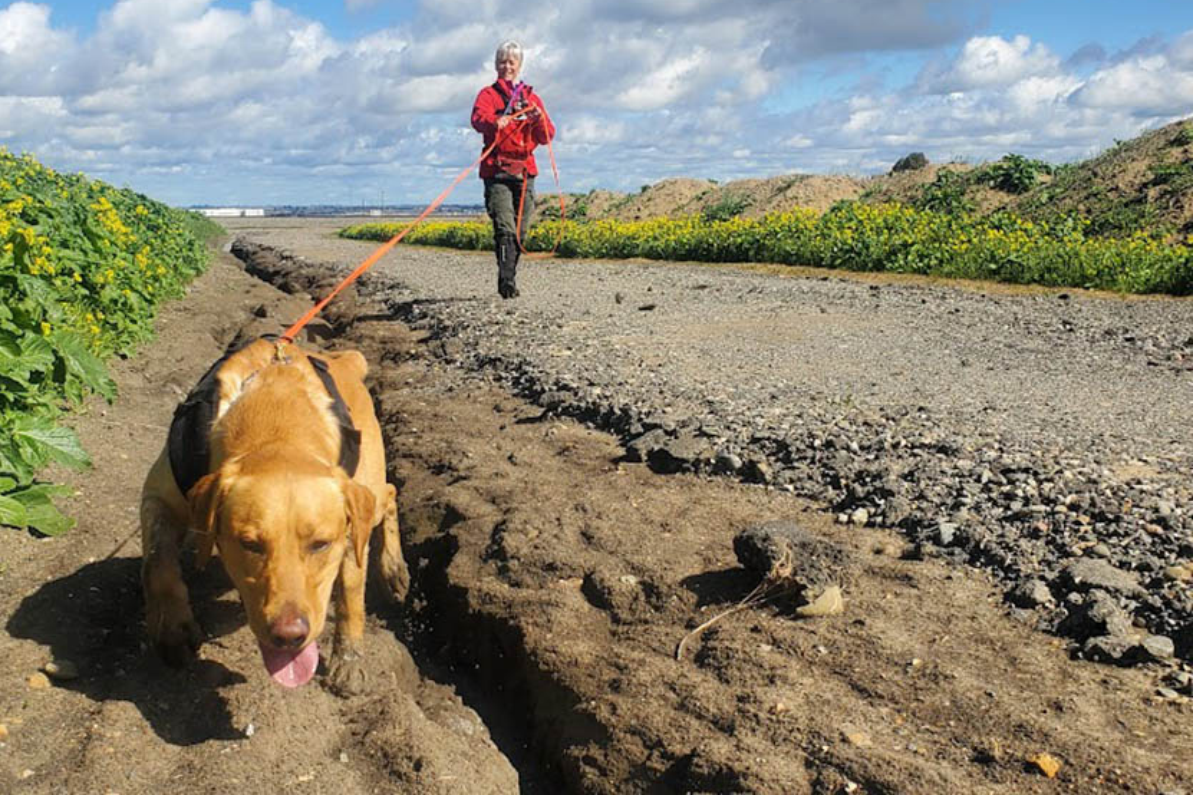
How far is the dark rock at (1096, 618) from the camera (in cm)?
353.3
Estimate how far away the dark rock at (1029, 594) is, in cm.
381.2
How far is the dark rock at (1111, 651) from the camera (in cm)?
336.3
